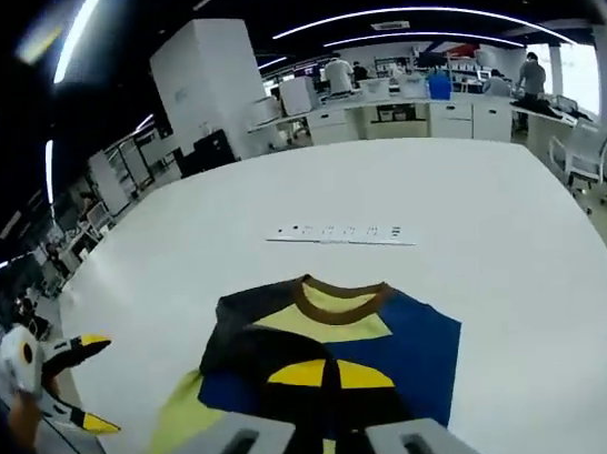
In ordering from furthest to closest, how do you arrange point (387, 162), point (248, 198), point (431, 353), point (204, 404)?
point (248, 198), point (387, 162), point (204, 404), point (431, 353)

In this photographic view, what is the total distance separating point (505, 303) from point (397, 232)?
0.218 m

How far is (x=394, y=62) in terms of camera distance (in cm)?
437.9

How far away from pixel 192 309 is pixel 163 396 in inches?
6.86

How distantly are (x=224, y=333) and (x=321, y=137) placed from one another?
7.174 ft

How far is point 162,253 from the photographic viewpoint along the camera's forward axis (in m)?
0.611

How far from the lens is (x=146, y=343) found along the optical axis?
1.108ft

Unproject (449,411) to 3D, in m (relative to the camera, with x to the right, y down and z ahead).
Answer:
(0.137, 0.174, 0.137)

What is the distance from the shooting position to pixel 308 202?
56.3 cm

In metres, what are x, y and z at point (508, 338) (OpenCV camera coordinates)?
(0.236, 0.123, 0.168)

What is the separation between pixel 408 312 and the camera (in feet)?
0.824

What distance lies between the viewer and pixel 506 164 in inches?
18.42

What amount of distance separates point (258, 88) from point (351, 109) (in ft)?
4.965

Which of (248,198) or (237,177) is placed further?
(237,177)

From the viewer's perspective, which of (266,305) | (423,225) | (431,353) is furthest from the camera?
(423,225)

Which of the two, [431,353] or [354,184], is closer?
[431,353]

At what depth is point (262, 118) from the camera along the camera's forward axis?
236.3cm

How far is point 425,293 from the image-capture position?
0.267m

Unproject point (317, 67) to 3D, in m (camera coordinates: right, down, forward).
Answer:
(0.200, -3.515, 4.226)

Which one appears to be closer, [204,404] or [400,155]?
[204,404]

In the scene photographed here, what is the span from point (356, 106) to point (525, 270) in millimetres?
2111

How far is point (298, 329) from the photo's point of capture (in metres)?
0.283

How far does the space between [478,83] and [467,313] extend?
5.417 metres
